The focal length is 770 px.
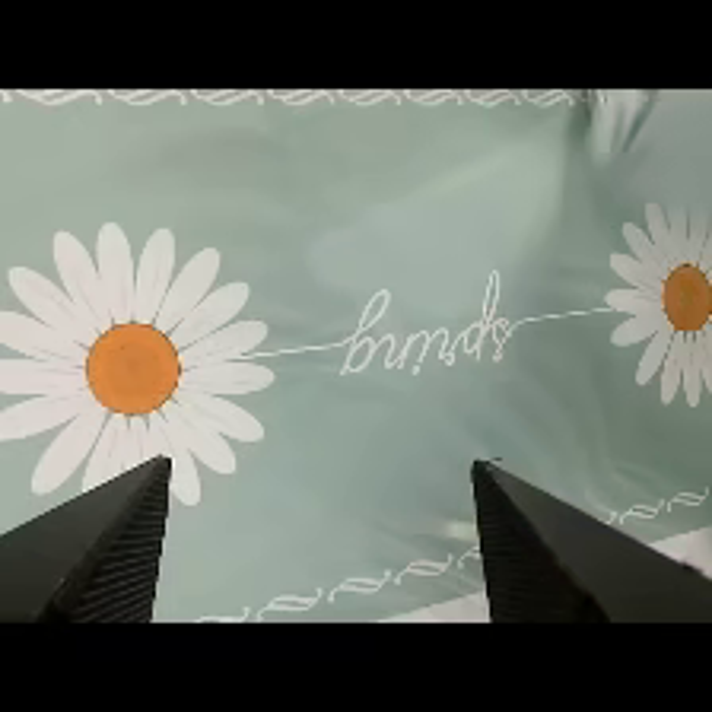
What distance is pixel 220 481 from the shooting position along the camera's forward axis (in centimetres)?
32.6

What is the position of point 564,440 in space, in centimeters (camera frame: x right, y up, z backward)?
(12.2, -3.8, -40.1)

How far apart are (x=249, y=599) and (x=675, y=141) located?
0.343 metres

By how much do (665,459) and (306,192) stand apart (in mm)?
253

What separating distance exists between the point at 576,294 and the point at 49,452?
27.3cm

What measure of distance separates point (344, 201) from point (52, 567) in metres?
0.290

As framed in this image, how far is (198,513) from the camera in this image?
1.055 feet

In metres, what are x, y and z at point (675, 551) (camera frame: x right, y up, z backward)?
(0.194, -0.104, -0.432)

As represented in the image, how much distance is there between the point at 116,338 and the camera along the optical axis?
31.0cm

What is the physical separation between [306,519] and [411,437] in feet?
0.212

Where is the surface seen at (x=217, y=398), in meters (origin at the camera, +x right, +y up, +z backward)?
(-0.049, -0.013, -0.327)

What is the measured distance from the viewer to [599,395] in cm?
41.1

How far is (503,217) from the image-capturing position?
0.388 m

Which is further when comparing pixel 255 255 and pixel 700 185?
pixel 700 185

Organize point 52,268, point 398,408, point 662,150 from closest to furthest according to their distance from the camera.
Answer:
1. point 52,268
2. point 398,408
3. point 662,150

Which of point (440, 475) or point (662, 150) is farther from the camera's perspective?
point (662, 150)

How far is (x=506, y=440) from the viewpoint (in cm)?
38.6

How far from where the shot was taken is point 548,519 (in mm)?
97

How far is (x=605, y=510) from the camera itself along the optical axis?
0.412 m

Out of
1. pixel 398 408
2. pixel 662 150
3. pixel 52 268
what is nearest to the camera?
pixel 52 268

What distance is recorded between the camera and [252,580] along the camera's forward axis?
330mm

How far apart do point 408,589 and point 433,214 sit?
18.0 centimetres

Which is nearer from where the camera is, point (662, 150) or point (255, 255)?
point (255, 255)
